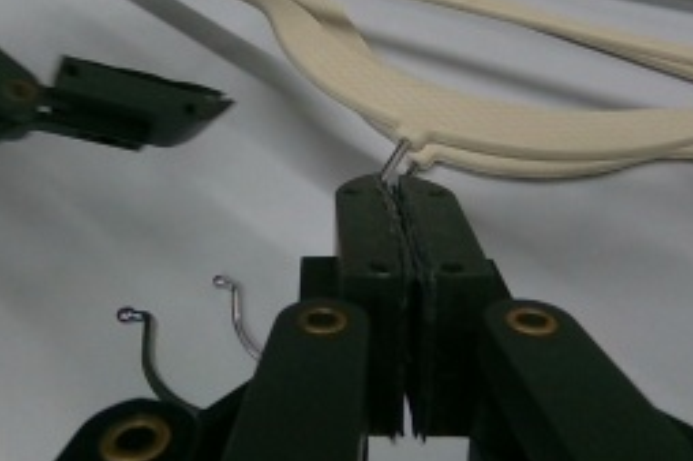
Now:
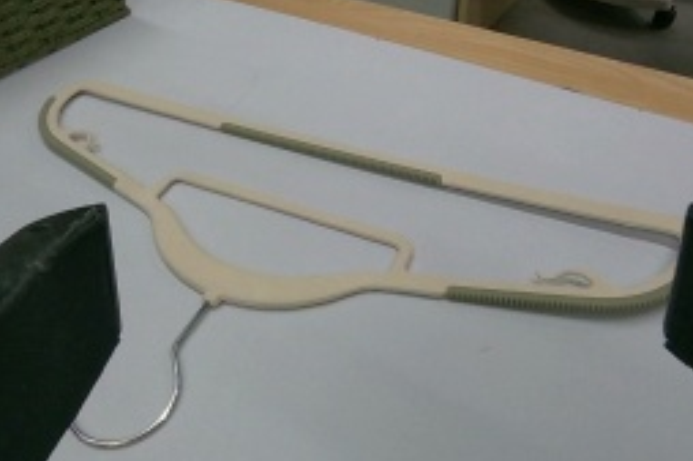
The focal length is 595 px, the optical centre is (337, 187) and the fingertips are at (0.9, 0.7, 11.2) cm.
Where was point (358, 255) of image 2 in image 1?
[653, 94]
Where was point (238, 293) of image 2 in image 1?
[461, 129]
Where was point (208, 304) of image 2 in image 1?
[406, 143]
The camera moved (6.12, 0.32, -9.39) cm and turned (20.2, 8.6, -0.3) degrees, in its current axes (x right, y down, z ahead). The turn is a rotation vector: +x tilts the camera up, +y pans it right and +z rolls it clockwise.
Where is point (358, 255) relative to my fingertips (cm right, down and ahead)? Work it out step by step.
In image 1: (653, 94)
Lens distortion: small
Corrected for the turn = (653, 94) rotated by (-20.2, -8.6, 0.3) degrees = (548, 307)
Disparity in x = 548 − 358 = 190 px
Pixels from centre = 548 − 337 = 211 px
Depth = (focal length × move right − pixels from centre × move ahead) ÷ disparity = (595 × 6.12 − 211 × (-9.39)) ÷ 190 = (3641.4 − (-1981.29)) ÷ 190 = 5622.69 ÷ 190 = 29.6 cm
Right of the camera = (x − centre x) × depth ÷ focal length = (358 − 337) × 29.6 ÷ 595 = 1.0 cm
Down from the camera = (y − centre y) × depth ÷ focal length = (255 − 187) × 29.6 ÷ 595 = 3.4 cm
From the fingertips = (right, down, depth) − fingertips = (1.0, 3.4, 29.6) − (0.9, 0.7, 11.2) = (0.1, 2.7, 18.4) cm
Between the fingers? no
